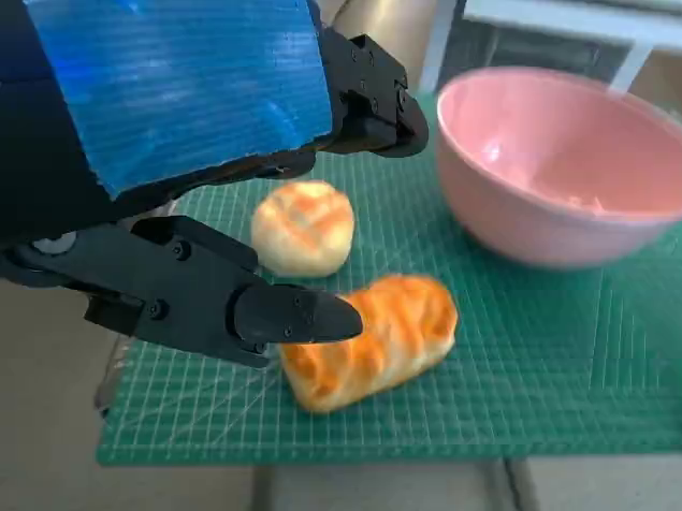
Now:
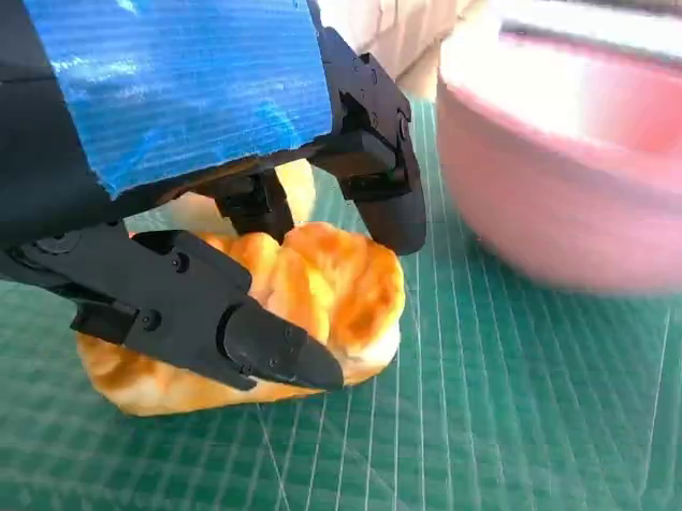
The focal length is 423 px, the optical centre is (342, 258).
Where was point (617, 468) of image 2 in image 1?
[573, 378]
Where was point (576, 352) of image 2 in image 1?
[544, 310]
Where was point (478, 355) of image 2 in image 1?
[486, 325]
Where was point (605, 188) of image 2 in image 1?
[556, 224]
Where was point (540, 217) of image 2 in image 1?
[517, 237]
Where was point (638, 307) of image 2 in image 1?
[580, 268]
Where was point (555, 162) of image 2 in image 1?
[526, 210]
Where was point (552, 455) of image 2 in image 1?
[538, 379]
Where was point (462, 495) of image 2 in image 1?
[494, 411]
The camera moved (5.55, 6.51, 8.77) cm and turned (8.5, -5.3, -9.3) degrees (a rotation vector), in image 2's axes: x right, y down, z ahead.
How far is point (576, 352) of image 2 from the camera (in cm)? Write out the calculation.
In image 1: (544, 310)
Lens distortion: small
Without the rotation = (544, 310) rotated by (-8.5, 5.3, 9.3) degrees = (585, 418)
Parallax in y = 418 − 352 = 66 px
Pixels from centre = 418 − 258 = 160 px
Depth = (focal length × move down − pixels from centre × move ahead) ÷ parallax = (423 × 6.51 − 160 × 8.77) ÷ 66 = (2753.73 − 1403.2) ÷ 66 = 1350.53 ÷ 66 = 20.5 cm
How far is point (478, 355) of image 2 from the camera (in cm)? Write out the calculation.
In image 1: (486, 325)
Lens distortion: small
Without the rotation = (486, 325) rotated by (-8.5, 5.3, 9.3) degrees = (519, 423)
Parallax in y = 423 − 355 = 68 px
Pixels from centre = 423 − 258 = 165 px
Depth = (focal length × move down − pixels from centre × move ahead) ÷ parallax = (423 × 6.51 − 165 × 8.77) ÷ 68 = (2753.73 − 1447.05) ÷ 68 = 1306.68 ÷ 68 = 19.2 cm
